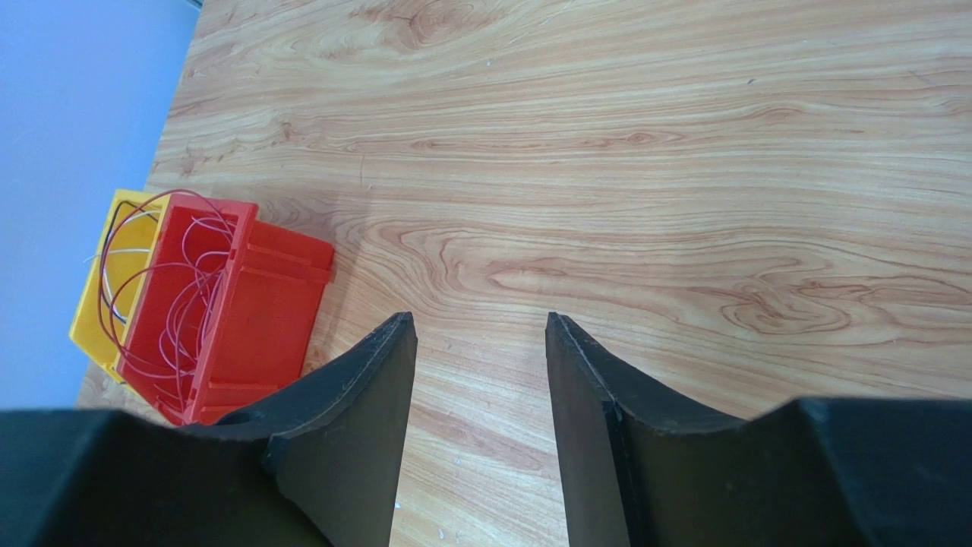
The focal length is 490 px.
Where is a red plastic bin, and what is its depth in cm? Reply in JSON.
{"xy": [254, 339], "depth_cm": 31.7}
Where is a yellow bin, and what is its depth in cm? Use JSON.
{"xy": [133, 244], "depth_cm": 45.4}
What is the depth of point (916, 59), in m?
0.198
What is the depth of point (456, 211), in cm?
31.6
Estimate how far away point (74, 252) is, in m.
0.613
